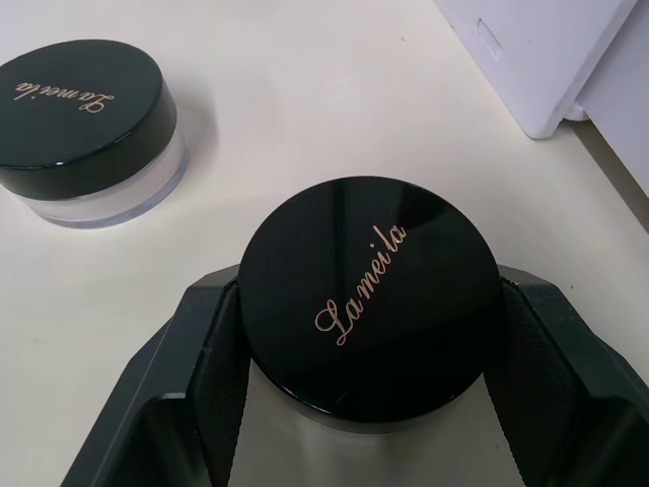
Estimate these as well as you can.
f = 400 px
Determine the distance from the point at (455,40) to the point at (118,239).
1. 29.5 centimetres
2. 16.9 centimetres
2
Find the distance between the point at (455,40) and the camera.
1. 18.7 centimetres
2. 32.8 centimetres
1
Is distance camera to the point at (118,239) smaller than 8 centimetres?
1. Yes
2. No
2
